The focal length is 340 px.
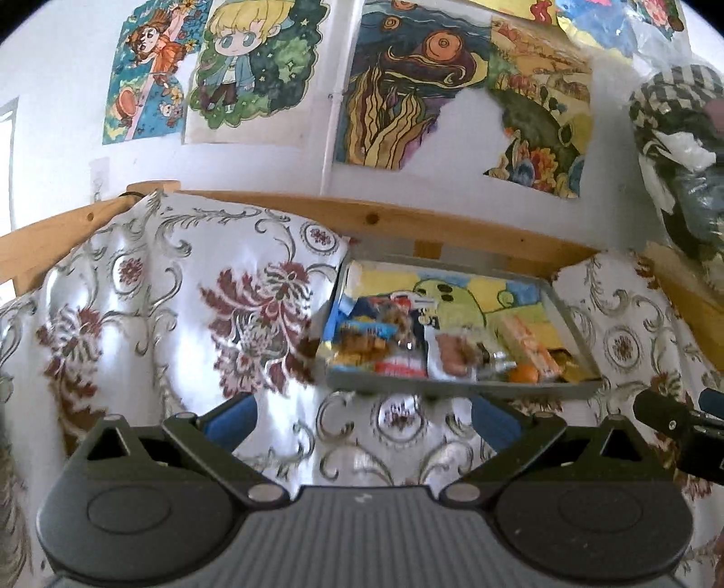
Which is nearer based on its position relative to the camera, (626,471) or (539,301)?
(626,471)

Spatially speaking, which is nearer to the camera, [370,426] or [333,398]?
[370,426]

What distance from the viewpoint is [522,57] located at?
47.9 cm

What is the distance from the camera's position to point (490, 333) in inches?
18.10

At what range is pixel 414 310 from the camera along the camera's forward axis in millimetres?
469

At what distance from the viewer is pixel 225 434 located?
0.340ft

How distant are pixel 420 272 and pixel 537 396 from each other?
280mm

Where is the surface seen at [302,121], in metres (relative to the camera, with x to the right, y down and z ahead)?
(-0.116, -0.360, 0.544)

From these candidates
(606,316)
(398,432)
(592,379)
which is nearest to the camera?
(398,432)

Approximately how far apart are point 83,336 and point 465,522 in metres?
0.35

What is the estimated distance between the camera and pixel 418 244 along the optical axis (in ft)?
1.93

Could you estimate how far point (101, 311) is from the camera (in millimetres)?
271

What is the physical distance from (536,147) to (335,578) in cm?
74.2

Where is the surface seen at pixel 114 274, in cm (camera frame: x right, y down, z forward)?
(-28.6, -4.5, 30.3)

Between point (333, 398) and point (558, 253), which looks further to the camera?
point (558, 253)

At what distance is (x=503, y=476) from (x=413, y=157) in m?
0.62

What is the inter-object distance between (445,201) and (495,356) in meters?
0.36

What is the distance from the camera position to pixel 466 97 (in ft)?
1.73

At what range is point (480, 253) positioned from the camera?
1.949 ft

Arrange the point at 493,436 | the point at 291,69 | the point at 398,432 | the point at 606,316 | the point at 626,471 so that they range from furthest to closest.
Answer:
the point at 291,69, the point at 606,316, the point at 398,432, the point at 493,436, the point at 626,471

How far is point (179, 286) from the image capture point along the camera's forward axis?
318 mm

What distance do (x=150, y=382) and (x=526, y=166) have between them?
720mm

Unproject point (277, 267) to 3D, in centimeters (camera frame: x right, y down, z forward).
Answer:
(-11.2, -5.9, 41.6)
